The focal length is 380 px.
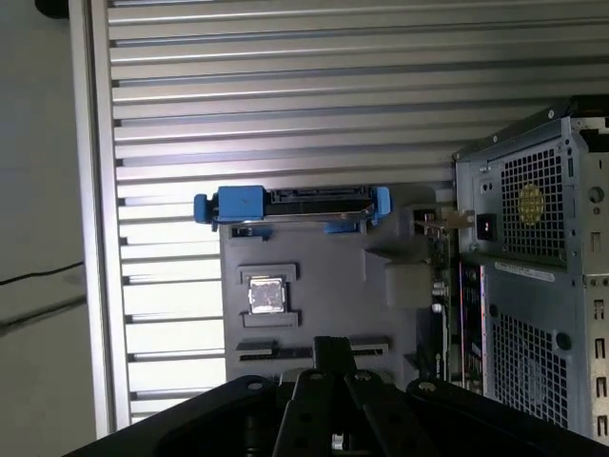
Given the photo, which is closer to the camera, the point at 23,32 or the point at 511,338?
the point at 511,338

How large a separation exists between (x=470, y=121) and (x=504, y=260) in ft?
0.518

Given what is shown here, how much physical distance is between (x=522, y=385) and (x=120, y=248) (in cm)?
37.4

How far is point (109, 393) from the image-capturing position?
37.7 centimetres

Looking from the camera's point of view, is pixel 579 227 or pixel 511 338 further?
pixel 511 338

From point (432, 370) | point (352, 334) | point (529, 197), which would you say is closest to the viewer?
point (529, 197)

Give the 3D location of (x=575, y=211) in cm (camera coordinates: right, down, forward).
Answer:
(15.4, -1.2, 21.2)

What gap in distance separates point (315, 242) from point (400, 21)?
9.37 inches

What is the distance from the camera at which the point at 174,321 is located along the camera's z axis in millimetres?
377

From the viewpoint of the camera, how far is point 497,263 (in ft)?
0.978

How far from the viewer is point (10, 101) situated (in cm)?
112.4

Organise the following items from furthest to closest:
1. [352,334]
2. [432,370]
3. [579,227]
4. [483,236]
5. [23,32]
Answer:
[23,32], [352,334], [483,236], [432,370], [579,227]

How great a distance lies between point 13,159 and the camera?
44.44 inches

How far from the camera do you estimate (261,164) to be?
0.376 m

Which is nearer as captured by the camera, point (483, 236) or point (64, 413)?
point (483, 236)

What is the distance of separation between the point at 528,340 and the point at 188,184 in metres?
0.321

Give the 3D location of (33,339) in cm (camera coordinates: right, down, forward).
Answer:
(-85.5, 33.5, 117.1)

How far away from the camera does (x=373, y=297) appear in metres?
0.371

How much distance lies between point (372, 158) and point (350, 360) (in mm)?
274

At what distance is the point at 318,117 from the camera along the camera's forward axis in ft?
1.233

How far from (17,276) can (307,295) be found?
1170 millimetres

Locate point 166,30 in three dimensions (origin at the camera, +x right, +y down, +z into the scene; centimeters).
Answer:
(-13.9, -20.3, 37.4)

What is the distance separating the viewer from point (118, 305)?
37.5 centimetres
